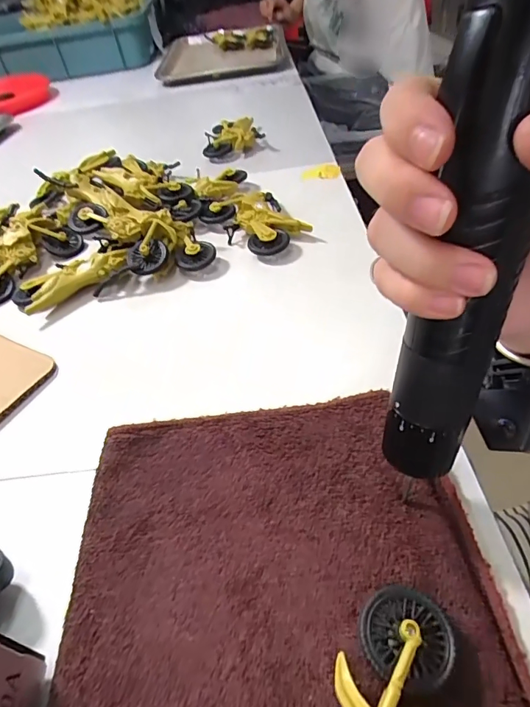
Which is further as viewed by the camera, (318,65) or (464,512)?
(318,65)

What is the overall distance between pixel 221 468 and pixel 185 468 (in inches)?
0.86

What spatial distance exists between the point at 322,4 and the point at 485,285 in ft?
3.735

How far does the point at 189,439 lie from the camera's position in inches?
10.82

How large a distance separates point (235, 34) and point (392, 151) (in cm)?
101.0

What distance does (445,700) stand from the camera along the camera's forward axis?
17.6cm

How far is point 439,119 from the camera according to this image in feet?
0.420

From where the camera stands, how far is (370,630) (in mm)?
184

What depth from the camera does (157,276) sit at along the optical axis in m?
0.406

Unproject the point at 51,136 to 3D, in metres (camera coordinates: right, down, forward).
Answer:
(-0.389, -0.394, 0.818)

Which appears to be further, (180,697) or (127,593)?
(127,593)

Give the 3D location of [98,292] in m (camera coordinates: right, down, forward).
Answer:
(-0.149, -0.055, 0.401)

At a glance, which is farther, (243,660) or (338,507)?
(338,507)

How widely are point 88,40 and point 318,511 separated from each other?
103.6cm

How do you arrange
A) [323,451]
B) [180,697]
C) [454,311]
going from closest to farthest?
[454,311], [180,697], [323,451]

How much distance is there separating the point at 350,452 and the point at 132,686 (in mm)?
149

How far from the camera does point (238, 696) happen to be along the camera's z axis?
18.5cm

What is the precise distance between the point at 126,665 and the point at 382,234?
8.18 inches

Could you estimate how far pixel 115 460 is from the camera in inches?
10.47

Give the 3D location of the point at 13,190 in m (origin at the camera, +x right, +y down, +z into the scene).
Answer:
(-0.468, -0.303, 0.837)

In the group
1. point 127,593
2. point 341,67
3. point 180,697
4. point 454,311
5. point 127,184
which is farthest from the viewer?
point 341,67

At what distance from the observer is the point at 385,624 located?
0.612ft

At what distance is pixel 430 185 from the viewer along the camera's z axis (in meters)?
0.136
